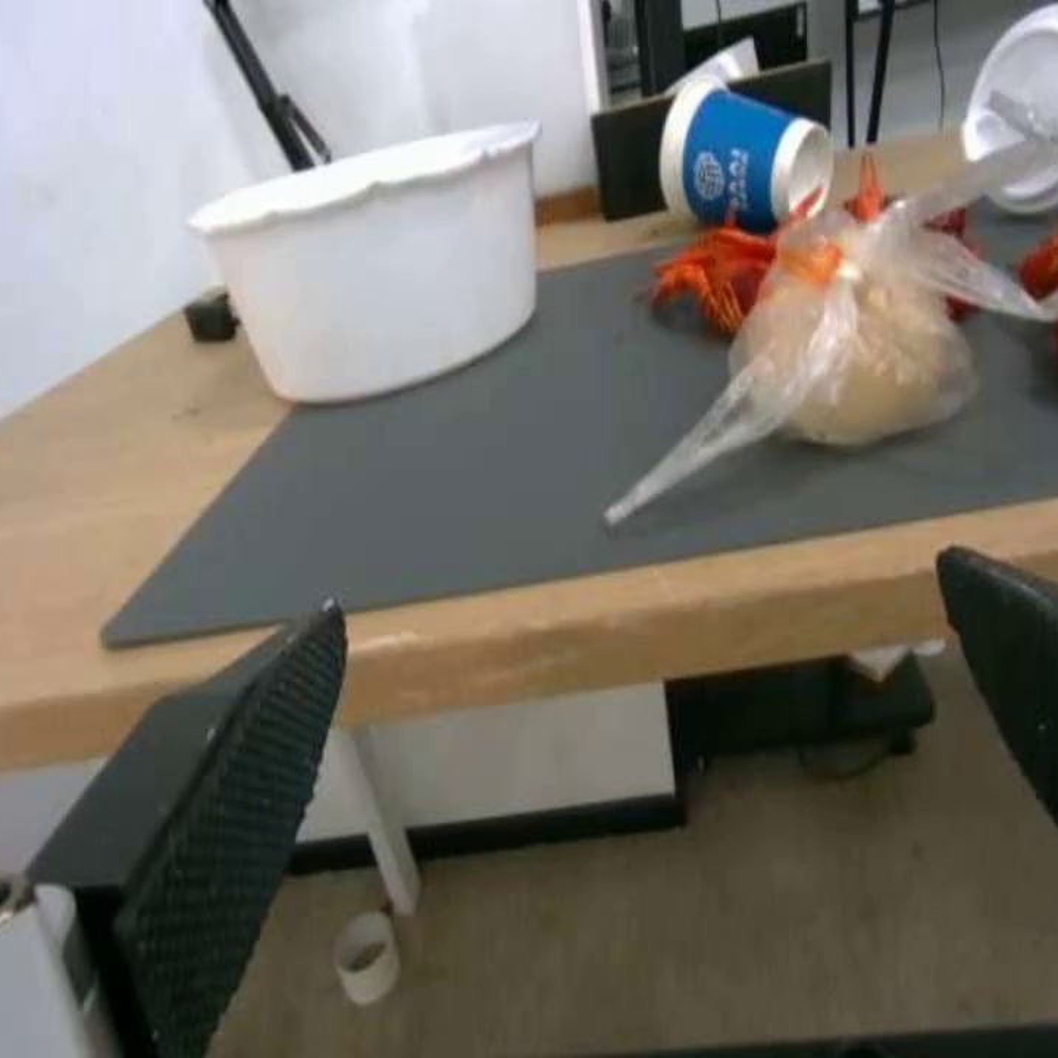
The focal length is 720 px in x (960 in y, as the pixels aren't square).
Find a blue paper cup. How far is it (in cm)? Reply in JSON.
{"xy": [736, 152], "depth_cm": 53.7}
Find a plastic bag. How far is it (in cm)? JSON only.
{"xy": [850, 354], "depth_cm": 24.8}
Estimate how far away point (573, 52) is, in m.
0.730
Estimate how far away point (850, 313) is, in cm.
24.9
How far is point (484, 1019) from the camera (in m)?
0.990
